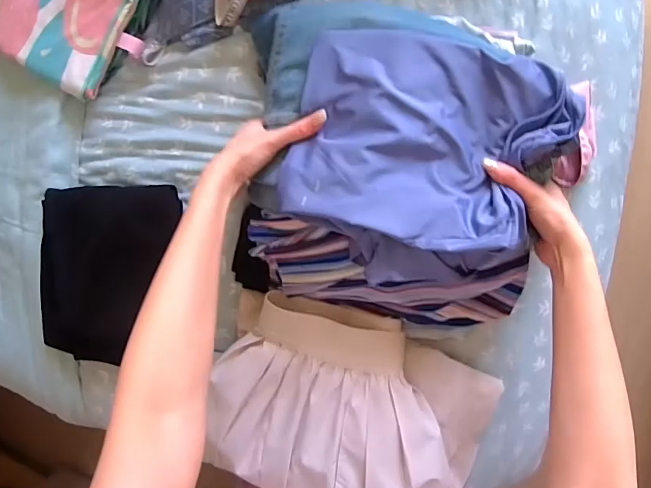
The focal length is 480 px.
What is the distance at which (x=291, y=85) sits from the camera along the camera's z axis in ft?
1.527

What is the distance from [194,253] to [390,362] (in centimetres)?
24.6

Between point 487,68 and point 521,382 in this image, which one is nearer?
point 487,68

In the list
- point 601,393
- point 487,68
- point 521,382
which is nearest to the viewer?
point 601,393

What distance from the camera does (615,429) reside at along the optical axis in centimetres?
30.3

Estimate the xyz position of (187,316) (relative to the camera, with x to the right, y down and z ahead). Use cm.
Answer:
(-10.4, 5.6, 35.0)

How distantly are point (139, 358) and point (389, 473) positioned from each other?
0.312 metres

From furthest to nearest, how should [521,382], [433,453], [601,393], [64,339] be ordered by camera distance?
[64,339]
[521,382]
[433,453]
[601,393]

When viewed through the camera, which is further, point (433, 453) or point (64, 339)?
point (64, 339)

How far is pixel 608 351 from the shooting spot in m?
0.340

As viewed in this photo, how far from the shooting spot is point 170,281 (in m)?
0.363

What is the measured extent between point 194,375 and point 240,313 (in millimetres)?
224

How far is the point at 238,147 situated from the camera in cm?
44.7

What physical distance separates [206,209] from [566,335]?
332 mm

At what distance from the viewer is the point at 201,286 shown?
0.376 meters

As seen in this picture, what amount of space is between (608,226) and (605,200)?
0.035 m

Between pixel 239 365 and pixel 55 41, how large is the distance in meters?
0.488

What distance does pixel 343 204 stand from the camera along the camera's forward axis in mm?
415

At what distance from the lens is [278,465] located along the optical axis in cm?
52.0

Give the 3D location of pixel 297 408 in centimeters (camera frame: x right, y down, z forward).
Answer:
(-3.2, 18.5, 51.5)

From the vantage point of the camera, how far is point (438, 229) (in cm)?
41.9

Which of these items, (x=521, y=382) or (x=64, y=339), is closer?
(x=521, y=382)

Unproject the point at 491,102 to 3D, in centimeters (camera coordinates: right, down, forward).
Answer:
(16.1, -13.6, 43.1)
